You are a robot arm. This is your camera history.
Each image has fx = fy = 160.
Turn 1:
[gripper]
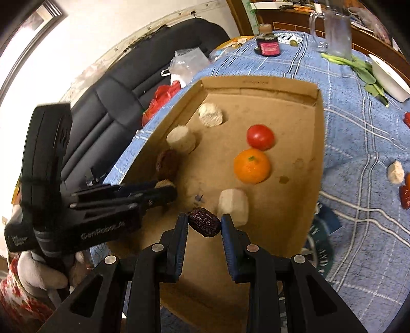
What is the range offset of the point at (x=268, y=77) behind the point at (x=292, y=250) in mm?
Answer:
Approximately 81 mm
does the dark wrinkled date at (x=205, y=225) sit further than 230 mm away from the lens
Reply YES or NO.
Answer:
NO
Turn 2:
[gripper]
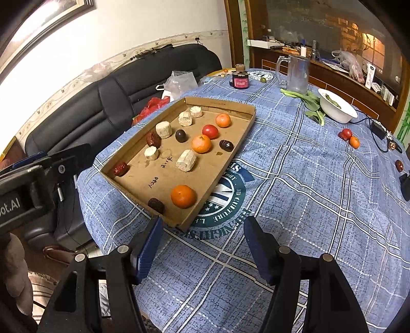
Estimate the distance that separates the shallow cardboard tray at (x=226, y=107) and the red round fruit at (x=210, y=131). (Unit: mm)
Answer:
Approximately 110 mm
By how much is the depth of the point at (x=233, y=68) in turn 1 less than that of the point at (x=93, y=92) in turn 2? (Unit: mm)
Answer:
509 mm
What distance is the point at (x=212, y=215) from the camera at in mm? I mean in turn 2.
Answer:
Approximately 221 mm
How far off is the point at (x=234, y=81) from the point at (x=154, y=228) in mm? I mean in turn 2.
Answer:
Approximately 540 mm
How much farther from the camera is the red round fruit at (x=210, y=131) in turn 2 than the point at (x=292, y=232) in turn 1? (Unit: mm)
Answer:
179 mm
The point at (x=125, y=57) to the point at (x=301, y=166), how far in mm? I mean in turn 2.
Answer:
Approximately 1409 mm
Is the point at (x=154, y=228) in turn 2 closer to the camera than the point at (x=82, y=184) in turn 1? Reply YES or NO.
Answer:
YES
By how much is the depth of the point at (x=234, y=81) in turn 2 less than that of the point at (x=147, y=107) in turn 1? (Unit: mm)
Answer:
416 mm
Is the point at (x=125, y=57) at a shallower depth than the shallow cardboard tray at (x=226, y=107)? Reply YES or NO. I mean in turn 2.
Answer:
NO
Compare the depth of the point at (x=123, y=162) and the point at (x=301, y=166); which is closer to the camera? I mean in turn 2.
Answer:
The point at (x=301, y=166)
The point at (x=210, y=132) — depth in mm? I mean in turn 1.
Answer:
Approximately 218 mm
